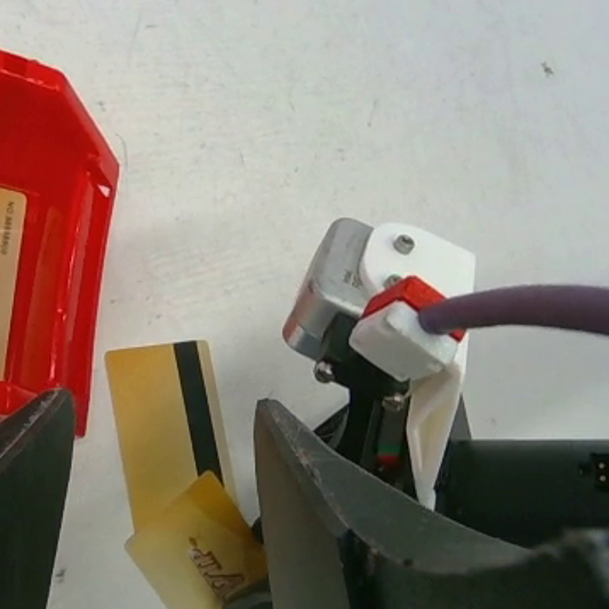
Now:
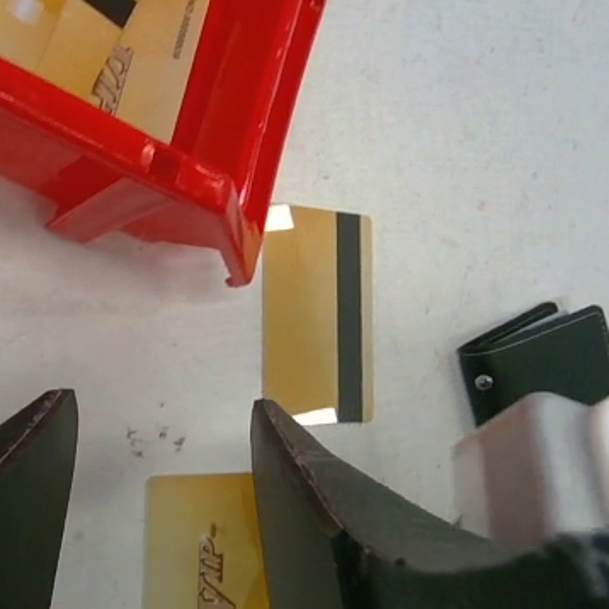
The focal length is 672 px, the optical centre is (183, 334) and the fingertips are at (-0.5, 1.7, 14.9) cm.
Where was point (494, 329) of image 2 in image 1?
[338, 411]
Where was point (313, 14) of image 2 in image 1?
[106, 199]
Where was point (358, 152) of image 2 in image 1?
[185, 287]
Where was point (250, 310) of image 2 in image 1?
[108, 445]
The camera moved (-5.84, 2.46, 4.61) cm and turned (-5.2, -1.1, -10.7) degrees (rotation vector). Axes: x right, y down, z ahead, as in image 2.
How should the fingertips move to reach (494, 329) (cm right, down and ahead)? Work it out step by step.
Same point in image 1: (338, 411)
Lens distortion: small
Corrected for the turn = (338, 411) rotated by (5.2, 1.1, 10.7) degrees = (339, 379)
Shift in x = 339 - 494 = -155 px
Pixels from centre = 339 - 183 = 156 px
Depth = (focal length * move right - pixels from centre * move ahead) / shift = (672 * (-5.84) - 156 * 4.61) / (-155) = (-3924.48 - 719.16) / (-155) = -4643.64 / (-155) = 30.0 cm
Right of the camera = (x - centre x) * depth / focal length = (494 - 183) * 30.0 / 672 = 13.9 cm
Down from the camera = (y - centre y) * depth / focal length = (329 - 334) * 30.0 / 672 = -0.2 cm
Offset = (right, down, depth) - fingertips = (13.9, -0.2, 30.0) - (-0.5, 1.7, 14.9) = (14.4, -1.9, 15.1) cm
Is that point where the fingertips would close? no
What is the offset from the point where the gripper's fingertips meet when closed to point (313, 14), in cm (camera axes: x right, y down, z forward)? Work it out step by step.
Same point in image 1: (106, 199)
Lens distortion: small
Corrected for the turn = (106, 199) rotated by (5.2, 1.1, 10.7) degrees = (150, 124)
Shift in x = 150 - 313 = -163 px
Pixels from centre = 150 - 183 = -33 px
Depth = (focal length * move right - pixels from centre * move ahead) / shift = (672 * (-5.84) - (-33) * 4.61) / (-163) = (-3924.48 - (-152.13)) / (-163) = -3772.35 / (-163) = 23.1 cm
Right of the camera = (x - centre x) * depth / focal length = (313 - 183) * 23.1 / 672 = 4.5 cm
Down from the camera = (y - centre y) * depth / focal length = (14 - 334) * 23.1 / 672 = -11.0 cm
Offset = (right, down, depth) - fingertips = (4.5, -11.0, 23.1) - (-0.5, 1.7, 14.9) = (5.0, -12.7, 8.2) cm
Is that point where the fingertips would close? no
